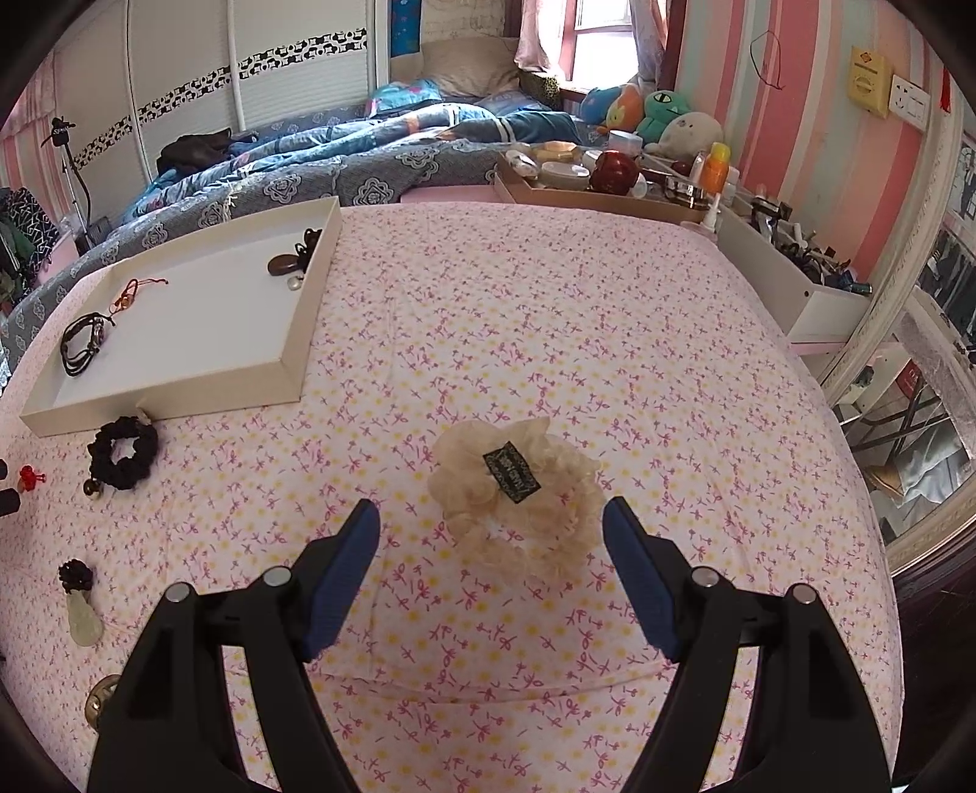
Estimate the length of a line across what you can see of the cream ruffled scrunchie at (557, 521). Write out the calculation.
Physical span ≈ 7.1 cm
Edges: (440, 504), (603, 497)
Apparent span = √((603 − 440)² + (504 − 497)²) = 163 px
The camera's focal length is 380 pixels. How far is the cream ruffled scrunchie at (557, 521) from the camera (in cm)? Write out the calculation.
Depth = focal length × physical span / apparent span = 380 × 7.1 / 163 = 16.6 cm
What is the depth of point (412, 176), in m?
0.603
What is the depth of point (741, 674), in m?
0.109
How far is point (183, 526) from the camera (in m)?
0.142
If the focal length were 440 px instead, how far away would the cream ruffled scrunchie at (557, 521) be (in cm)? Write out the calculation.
Depth = focal length × physical span / apparent span = 440 × 7.1 / 163 = 19.2 cm
